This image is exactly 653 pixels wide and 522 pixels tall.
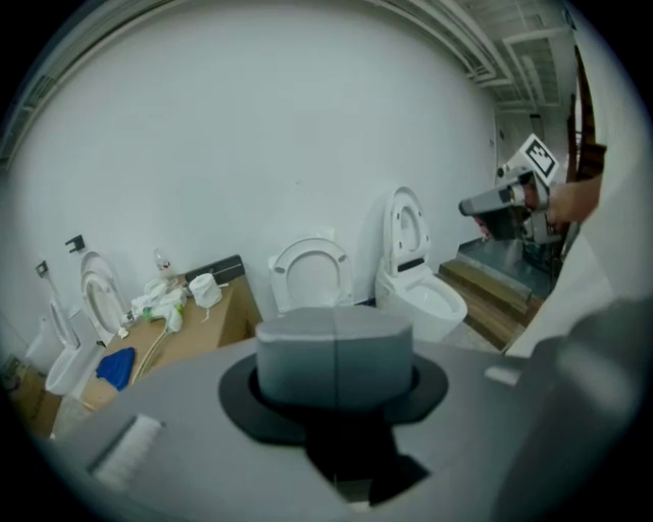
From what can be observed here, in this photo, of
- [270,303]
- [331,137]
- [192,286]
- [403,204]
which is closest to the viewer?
[192,286]

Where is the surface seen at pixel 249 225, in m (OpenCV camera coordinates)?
(-0.413, -0.161, 0.770)

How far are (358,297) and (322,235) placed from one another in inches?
30.19

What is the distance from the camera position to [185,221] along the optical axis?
637 millimetres

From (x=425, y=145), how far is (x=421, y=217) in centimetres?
61.0

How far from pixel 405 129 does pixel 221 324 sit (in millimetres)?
1498

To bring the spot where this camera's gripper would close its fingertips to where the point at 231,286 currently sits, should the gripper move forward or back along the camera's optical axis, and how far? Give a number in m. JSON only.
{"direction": "forward", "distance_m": 0.523}

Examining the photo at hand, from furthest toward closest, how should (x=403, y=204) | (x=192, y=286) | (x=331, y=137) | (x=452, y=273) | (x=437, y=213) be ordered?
(x=452, y=273)
(x=437, y=213)
(x=403, y=204)
(x=331, y=137)
(x=192, y=286)

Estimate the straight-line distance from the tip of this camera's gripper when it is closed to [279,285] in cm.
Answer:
54.9

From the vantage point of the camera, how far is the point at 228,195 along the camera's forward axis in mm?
677

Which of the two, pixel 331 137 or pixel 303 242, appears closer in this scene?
pixel 303 242

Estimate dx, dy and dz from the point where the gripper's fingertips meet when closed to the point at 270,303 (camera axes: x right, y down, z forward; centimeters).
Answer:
(-38.8, 27.3, 88.6)

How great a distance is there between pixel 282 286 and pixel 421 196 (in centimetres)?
122.7

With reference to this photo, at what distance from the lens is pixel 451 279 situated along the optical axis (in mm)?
1415

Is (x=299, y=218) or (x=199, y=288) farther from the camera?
(x=299, y=218)

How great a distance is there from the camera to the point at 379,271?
1.078 m

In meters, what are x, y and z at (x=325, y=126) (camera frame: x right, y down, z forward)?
(-0.003, -0.705, 0.699)

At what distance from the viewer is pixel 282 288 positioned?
0.621 m

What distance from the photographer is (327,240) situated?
0.631 m

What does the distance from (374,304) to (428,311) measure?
0.614 metres

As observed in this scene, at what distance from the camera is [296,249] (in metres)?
0.603

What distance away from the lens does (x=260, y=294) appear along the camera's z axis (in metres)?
0.943

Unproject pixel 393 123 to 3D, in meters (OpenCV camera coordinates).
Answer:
(0.447, -0.885, 0.796)

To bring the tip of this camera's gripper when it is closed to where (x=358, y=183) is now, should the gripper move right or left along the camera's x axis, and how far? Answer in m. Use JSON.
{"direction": "right", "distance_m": 0.189}

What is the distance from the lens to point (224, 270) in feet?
2.087

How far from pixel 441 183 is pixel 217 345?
1789 mm

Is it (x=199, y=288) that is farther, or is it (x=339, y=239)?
(x=339, y=239)
